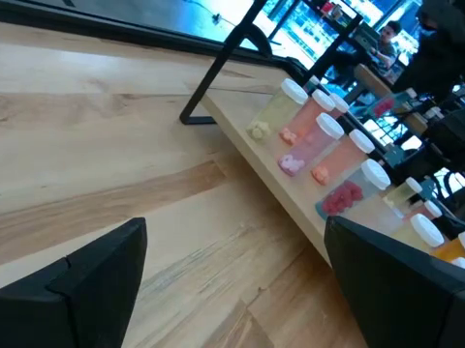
Hooking the pink bottle @ (325, 133) and towing it rightward across the picture would take it which way, away from the centre or toward the centre? -> away from the centre
To slide the pink bottle @ (325, 133) toward the centre of the photo, which side of it should you push on, right or left? -> right
